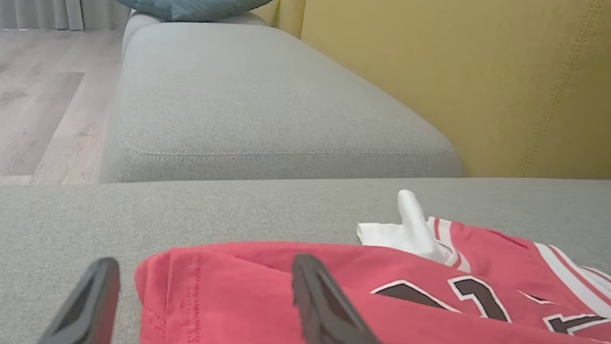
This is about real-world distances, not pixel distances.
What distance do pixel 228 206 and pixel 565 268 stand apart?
10.20 inches

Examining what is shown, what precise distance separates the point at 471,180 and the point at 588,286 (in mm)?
223

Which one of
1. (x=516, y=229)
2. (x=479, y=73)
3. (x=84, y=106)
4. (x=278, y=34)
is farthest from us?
(x=84, y=106)

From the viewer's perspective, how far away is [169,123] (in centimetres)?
64.8

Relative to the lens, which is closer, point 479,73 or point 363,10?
point 479,73

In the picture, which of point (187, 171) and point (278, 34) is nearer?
point (187, 171)

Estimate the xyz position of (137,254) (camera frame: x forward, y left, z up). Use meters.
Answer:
(0.308, 0.124, -0.061)

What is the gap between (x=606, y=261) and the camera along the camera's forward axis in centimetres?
39.4

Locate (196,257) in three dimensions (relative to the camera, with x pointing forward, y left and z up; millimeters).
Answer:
(231, 59, -46)

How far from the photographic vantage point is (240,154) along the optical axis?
62.8cm

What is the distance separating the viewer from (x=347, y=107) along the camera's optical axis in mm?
779

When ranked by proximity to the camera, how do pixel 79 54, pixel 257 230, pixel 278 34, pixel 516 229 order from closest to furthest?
pixel 257 230
pixel 516 229
pixel 278 34
pixel 79 54

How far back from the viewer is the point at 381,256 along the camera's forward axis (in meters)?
0.28

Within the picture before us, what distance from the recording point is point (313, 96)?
2.621ft

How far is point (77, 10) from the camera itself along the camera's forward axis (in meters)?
3.20

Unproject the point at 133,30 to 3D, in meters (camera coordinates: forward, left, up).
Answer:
(1.604, 0.634, 0.533)

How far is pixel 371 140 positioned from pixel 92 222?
46.6cm

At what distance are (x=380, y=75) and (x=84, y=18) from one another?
303.8 centimetres

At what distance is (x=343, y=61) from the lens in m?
1.29

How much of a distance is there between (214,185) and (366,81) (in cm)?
66.9

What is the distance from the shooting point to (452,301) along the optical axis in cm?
26.1

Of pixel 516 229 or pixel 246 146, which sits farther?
pixel 246 146

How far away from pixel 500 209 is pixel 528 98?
317 mm
